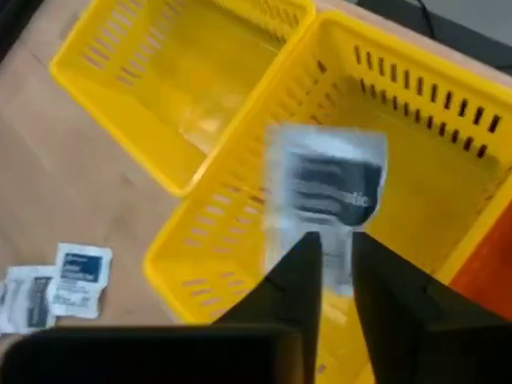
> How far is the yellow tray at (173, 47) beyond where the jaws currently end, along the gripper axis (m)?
0.190 meters
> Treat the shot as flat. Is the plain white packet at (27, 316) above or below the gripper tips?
Below
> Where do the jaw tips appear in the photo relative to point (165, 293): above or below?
Above
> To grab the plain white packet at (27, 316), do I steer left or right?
Left
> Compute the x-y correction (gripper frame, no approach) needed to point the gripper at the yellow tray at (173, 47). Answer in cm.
Left by 11.1 centimeters; up by 5.7 centimeters
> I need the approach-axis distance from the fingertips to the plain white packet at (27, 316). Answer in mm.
118 millimeters
